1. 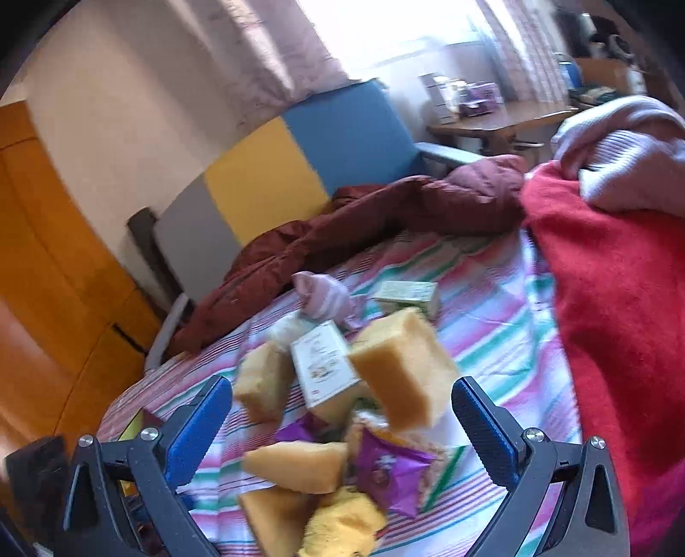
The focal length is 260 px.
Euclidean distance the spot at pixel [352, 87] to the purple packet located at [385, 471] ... 41.2 inches.
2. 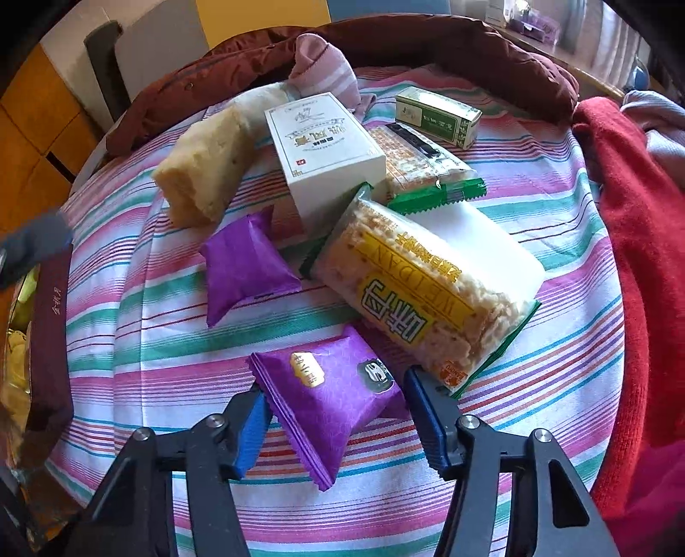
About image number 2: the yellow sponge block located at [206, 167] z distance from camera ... 6.1 inches.
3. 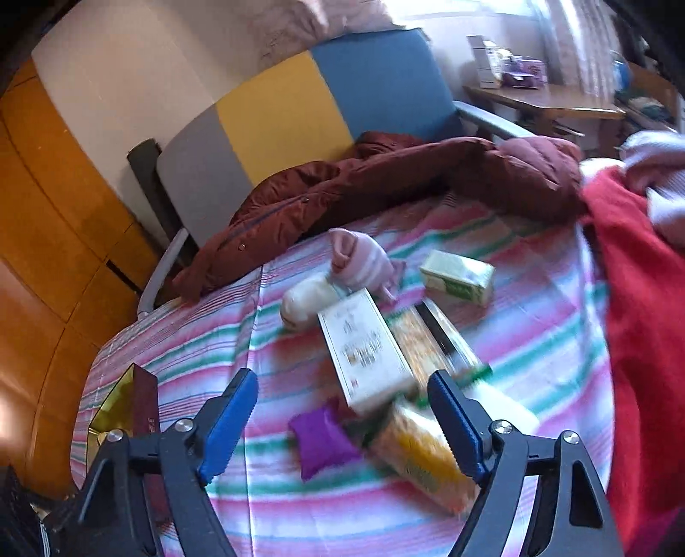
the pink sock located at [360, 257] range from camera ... 9.8 inches.
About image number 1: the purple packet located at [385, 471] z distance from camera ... 5.4 inches.
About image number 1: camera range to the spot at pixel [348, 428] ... 8.4 inches.
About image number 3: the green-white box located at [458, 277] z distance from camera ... 9.1 inches.
